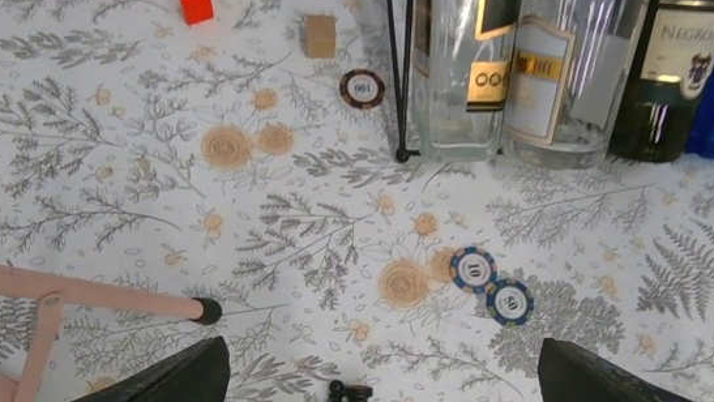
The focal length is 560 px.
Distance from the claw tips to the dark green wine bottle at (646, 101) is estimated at 0.397 meters.
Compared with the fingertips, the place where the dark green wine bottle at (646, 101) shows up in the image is higher.
